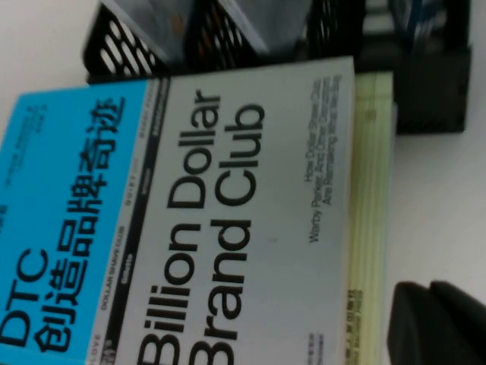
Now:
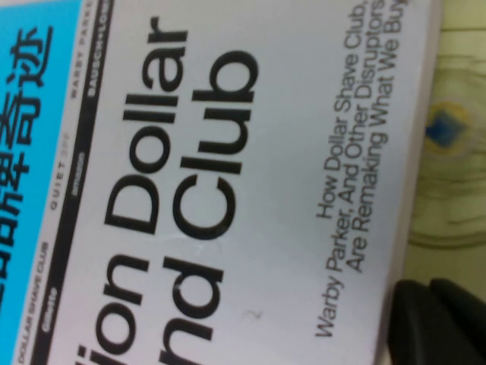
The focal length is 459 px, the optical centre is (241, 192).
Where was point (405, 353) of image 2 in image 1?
on the gripper
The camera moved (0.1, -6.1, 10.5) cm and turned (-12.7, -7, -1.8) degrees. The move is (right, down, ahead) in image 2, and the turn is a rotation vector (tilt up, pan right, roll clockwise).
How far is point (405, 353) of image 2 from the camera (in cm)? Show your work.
Same point in image 1: it moves with the camera, so can't triangulate
Depth ~ 9.4 cm
